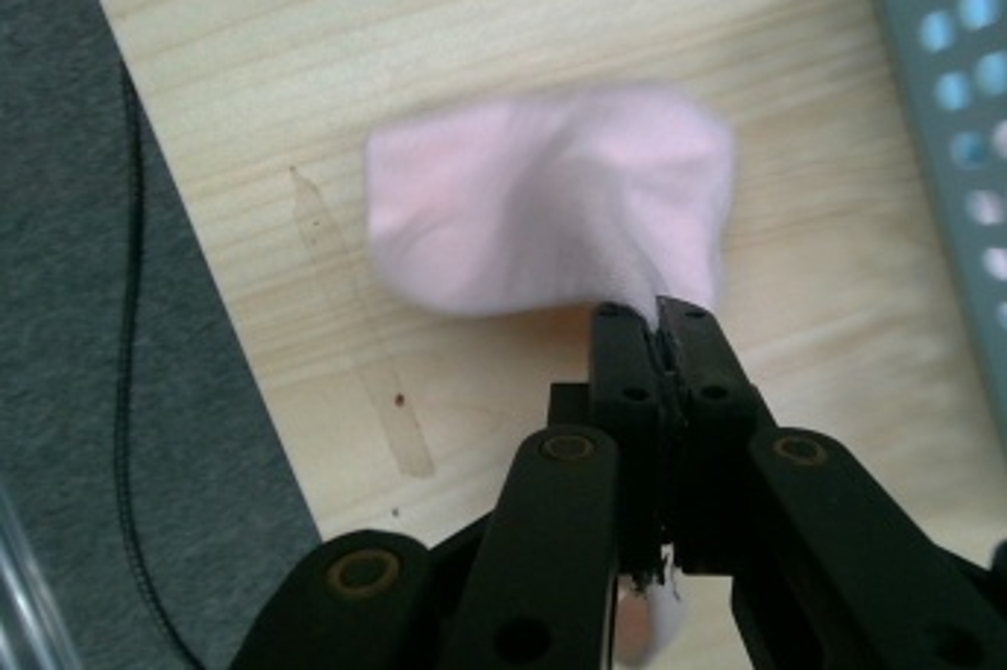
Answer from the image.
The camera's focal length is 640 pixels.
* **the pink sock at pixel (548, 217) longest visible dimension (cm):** 9.4
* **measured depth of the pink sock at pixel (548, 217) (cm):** 15.2
